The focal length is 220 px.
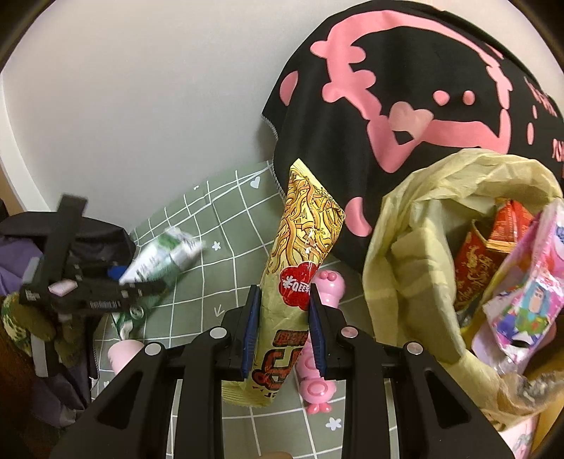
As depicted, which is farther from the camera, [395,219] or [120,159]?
[120,159]

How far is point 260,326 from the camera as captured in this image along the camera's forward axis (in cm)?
10.6

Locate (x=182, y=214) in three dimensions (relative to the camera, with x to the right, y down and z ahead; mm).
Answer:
(-162, -38, 325)

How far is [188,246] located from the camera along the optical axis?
0.861ft

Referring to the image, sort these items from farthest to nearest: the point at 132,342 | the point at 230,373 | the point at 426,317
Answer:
the point at 132,342 > the point at 426,317 > the point at 230,373

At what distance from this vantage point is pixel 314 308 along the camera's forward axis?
0.329 ft

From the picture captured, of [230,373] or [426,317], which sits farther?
[426,317]

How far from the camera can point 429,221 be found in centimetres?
12.5

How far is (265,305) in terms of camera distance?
107 millimetres

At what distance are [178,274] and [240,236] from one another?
10.0 centimetres

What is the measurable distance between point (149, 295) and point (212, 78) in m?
0.282

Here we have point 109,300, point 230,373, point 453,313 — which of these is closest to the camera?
point 230,373

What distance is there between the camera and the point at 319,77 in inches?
7.26

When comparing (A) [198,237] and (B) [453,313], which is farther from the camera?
(A) [198,237]

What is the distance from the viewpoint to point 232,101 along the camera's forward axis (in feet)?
0.812

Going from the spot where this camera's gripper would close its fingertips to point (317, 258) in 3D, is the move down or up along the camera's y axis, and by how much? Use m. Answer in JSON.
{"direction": "up", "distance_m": 0.026}

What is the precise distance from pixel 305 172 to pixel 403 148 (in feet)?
0.456

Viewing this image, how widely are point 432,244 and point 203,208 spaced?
293 mm

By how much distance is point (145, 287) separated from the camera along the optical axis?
20.6cm

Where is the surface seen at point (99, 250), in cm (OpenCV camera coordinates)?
(-35.7, 2.5, 31.5)

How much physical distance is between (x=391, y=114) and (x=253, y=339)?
24.7cm

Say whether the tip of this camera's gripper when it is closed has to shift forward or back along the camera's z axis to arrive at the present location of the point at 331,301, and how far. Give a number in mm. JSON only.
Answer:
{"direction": "forward", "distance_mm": 77}

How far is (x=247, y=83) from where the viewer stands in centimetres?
23.4

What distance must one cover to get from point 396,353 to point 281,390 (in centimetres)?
15.1

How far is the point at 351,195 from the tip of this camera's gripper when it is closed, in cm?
12.0

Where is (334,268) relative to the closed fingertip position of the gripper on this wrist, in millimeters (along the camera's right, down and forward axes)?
(59, -1, 115)

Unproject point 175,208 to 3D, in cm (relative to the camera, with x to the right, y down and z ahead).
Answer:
(-17.7, -4.8, 33.1)
